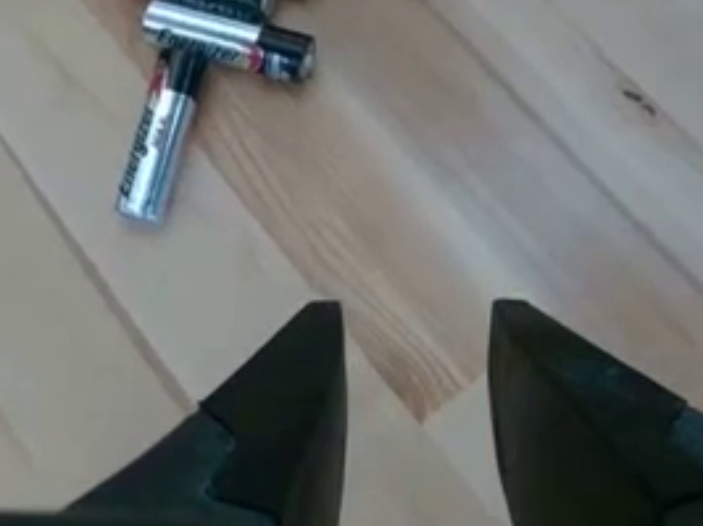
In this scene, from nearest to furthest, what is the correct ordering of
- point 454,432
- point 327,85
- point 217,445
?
point 217,445
point 454,432
point 327,85

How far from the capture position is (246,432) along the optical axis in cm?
7.1

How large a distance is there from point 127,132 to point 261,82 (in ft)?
0.138

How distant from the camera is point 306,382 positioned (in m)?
0.081

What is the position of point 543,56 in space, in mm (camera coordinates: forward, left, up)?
(238, -54, 58)

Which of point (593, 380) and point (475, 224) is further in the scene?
point (475, 224)

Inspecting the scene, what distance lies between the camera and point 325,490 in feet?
0.282

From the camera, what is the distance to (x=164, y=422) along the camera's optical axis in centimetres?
22.9

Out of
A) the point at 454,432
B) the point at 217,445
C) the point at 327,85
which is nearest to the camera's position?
the point at 217,445

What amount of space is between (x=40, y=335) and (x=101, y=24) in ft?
0.310

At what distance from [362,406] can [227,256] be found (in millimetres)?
55

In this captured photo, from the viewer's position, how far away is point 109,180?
0.243 meters

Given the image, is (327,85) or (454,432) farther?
(327,85)

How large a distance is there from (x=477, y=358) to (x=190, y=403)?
77 millimetres

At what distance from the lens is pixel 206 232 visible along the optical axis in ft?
0.780

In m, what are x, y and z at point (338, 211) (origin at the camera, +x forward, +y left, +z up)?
(0.235, 0.004, 0.014)

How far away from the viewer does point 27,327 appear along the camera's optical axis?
0.779 feet

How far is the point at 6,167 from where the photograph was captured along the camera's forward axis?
247 millimetres

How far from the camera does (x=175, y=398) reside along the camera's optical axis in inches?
9.05

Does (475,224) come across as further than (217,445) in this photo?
Yes

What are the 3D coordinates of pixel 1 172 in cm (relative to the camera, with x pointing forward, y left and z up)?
(24.7, 10.3, 2.7)

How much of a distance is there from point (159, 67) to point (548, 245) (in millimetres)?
118

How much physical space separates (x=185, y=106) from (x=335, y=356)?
0.161 meters
